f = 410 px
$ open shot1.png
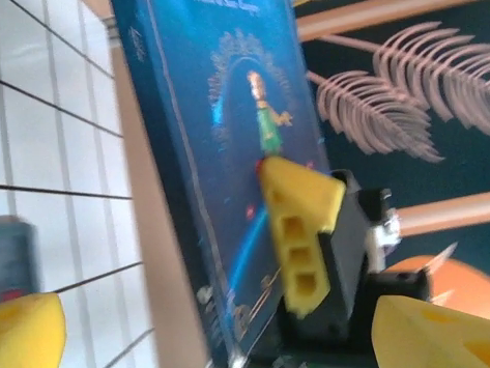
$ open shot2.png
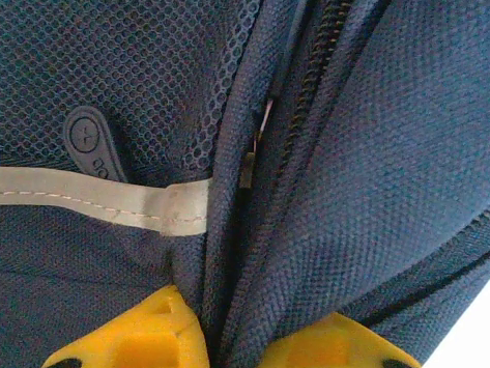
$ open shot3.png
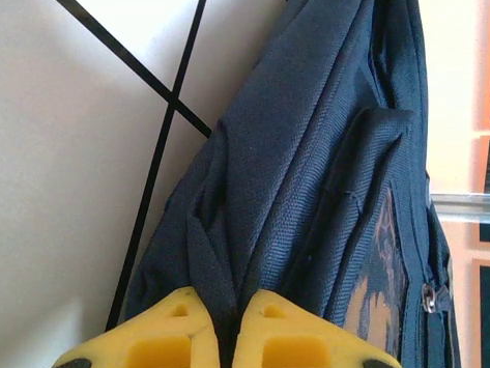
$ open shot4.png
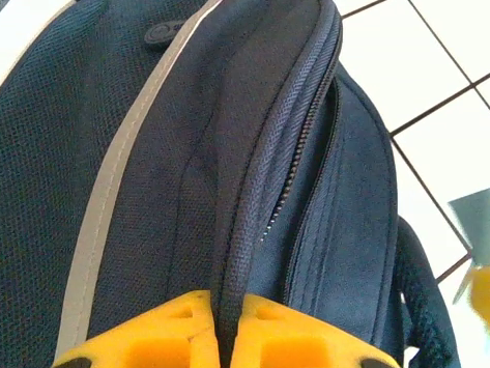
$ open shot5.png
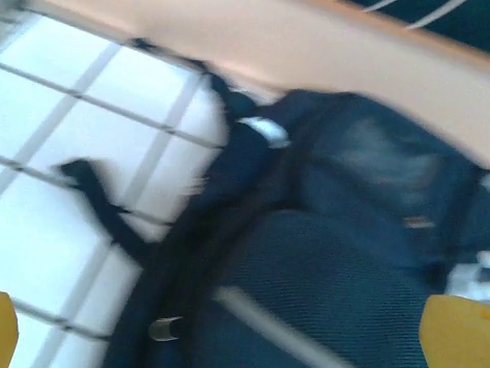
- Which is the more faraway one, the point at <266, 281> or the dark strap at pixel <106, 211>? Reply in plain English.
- That's the dark strap at pixel <106, 211>.
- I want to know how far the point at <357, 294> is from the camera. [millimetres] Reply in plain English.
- Approximately 269mm.
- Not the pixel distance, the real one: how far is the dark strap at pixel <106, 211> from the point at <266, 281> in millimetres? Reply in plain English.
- They're about 149mm apart.
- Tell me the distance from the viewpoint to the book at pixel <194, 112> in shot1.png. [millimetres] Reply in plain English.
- 132mm, roughly.
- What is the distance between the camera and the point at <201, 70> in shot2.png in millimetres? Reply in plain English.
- Approximately 90mm.
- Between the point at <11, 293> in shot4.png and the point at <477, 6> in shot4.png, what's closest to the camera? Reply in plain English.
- The closer one is the point at <11, 293> in shot4.png.
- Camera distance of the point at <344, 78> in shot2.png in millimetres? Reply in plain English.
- 72mm or so.
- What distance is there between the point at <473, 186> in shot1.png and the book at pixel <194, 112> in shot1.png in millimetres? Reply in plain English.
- It comes to 644mm.
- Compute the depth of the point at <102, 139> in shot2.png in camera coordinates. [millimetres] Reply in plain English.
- I'd estimate 97mm.
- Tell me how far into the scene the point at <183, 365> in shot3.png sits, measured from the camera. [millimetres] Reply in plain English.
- That's 73mm.
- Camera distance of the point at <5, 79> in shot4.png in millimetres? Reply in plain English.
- I'd say 164mm.
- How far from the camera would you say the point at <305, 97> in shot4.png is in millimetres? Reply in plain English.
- The camera is 93mm from the point at <305, 97> in shot4.png.
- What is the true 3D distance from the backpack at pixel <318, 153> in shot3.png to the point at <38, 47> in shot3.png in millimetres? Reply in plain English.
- Roughly 80mm.
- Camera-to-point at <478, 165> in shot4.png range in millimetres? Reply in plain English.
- About 328mm.
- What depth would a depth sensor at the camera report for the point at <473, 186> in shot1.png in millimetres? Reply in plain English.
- 660mm from the camera.
